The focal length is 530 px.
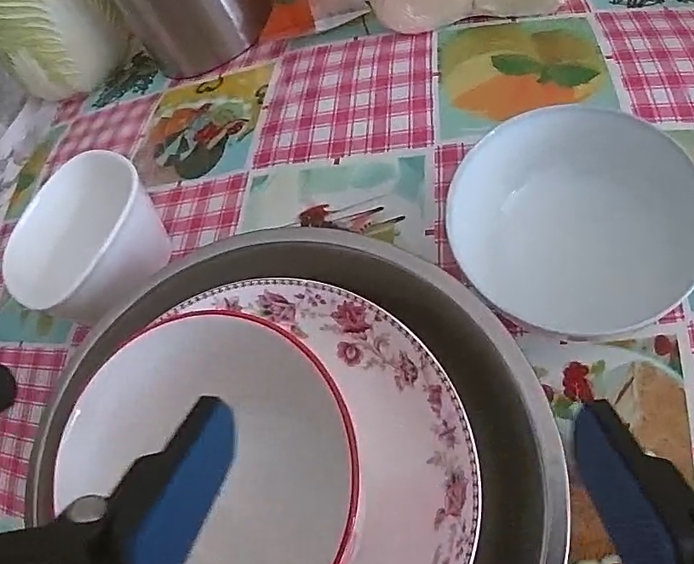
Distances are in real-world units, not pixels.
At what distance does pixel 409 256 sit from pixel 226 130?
22.9 cm

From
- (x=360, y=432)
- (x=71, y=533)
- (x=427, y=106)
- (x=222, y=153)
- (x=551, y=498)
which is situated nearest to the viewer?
(x=71, y=533)

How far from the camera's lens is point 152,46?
16.34 inches

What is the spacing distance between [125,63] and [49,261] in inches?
11.12

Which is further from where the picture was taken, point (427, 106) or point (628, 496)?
point (427, 106)

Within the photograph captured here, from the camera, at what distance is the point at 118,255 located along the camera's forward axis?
27.5cm

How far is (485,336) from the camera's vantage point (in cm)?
18.1

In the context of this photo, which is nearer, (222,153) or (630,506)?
(630,506)

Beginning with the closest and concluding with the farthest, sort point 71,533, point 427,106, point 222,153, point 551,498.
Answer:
point 71,533 < point 551,498 < point 427,106 < point 222,153

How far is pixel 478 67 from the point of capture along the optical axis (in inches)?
12.58

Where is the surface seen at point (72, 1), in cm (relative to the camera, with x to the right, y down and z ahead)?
(-26.8, -25.9, 39.5)

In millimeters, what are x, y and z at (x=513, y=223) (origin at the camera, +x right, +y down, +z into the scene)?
(75, -26, 229)

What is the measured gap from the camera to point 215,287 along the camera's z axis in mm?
234

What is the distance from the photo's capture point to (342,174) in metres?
0.315

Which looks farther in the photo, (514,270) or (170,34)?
(170,34)

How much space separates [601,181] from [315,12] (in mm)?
268

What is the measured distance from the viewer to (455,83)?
1.046 ft

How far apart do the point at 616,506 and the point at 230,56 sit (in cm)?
44.4

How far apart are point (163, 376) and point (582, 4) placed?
377 millimetres

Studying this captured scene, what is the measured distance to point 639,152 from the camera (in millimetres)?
207

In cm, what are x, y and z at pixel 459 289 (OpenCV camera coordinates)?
(4.2, 0.3, 19.3)

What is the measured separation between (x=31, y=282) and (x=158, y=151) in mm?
147

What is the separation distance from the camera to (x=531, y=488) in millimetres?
151
